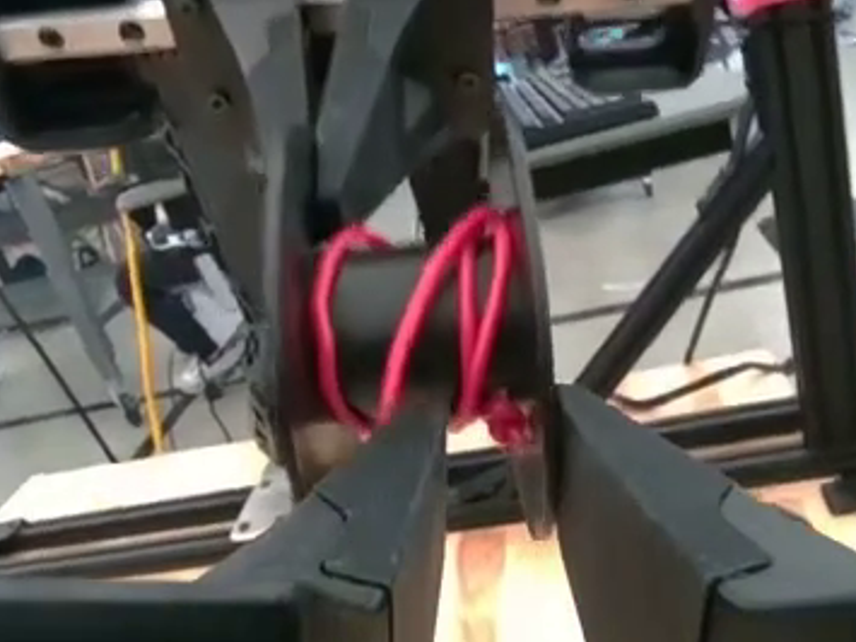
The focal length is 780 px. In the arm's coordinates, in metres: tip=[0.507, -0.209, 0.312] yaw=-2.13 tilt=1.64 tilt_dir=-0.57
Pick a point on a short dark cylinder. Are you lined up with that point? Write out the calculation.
Short dark cylinder: pixel (440, 348)
Where the gripper would land if lowered straight down: (507, 423)
Error right in the image: about -0.007 m
Error up in the image: about 0.006 m
Image right, in the arm's axes = (cos(yaw), sin(yaw)) = (cos(-2.13), sin(-2.13)) = (-0.531, -0.848)
Image up, in the arm's axes = (-sin(yaw), cos(yaw)) = (0.848, -0.531)
Move = error right * image right + error up * image up = -0.007 * (-0.531, -0.848) + 0.006 * (0.848, -0.531) = (0.009, 0.003) m
Target = tip + move = (0.507, -0.209) + (0.009, 0.003) = (0.516, -0.206) m
Distance to move = sqrt(0.009^2 + 0.003^2) = 0.009 m
Lined up (within 0.02 m)? 0.009 < 0.02, so yes
